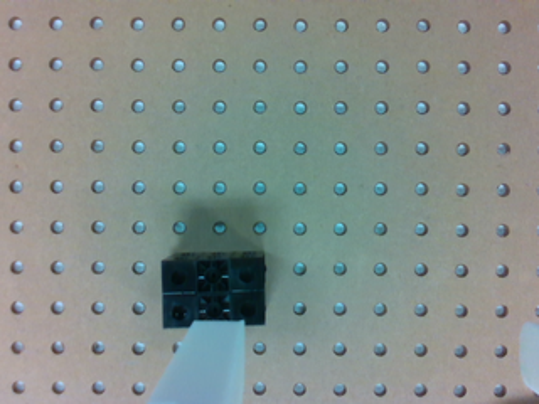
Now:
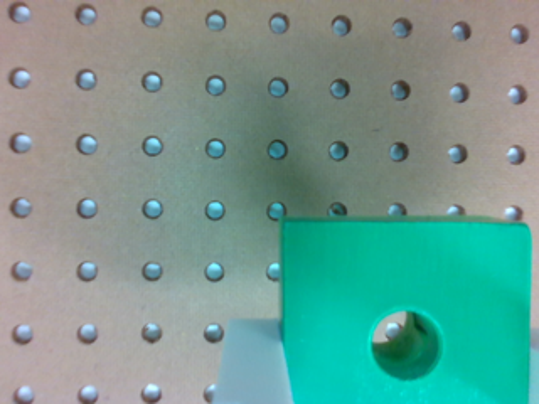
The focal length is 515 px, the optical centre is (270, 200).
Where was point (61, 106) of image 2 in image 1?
[367, 370]
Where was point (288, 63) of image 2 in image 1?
[507, 339]
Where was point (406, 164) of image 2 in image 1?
out of view
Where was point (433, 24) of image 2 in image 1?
out of view
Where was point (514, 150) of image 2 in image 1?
out of view
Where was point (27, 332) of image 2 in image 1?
out of view
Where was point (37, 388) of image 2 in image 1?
out of view
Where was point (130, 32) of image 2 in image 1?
[409, 324]
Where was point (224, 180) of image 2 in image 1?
out of view
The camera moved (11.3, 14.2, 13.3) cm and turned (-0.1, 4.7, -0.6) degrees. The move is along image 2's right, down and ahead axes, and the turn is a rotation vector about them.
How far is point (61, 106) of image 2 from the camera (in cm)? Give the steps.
Same point in image 1: (367, 370)
Lens distortion: small
Without the rotation = (367, 370) rotated by (0.1, -4.7, 0.6) degrees = (322, 368)
Shift in y = 368 − 106 = 262 px
Pixels from centre = 368 − 200 = 168 px
Depth = (focal length × move down − pixels from centre × move ahead) ÷ shift = (515 × 14.2 − 168 × 13.3) ÷ 262 = (7313 − 2234.4) ÷ 262 = 5078.6 ÷ 262 = 19.4 cm
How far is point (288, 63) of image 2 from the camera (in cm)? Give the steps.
Same point in image 1: (507, 339)
Lens distortion: small
Without the rotation = (507, 339) rotated by (0.1, -4.7, 0.6) degrees = (456, 336)
Shift in y = 336 − 63 = 273 px
Pixels from centre = 336 − 200 = 136 px
Depth = (focal length × move down − pixels from centre × move ahead) ÷ shift = (515 × 14.2 − 136 × 13.3) ÷ 273 = (7313 − 1808.8) ÷ 273 = 5504.2 ÷ 273 = 20.2 cm
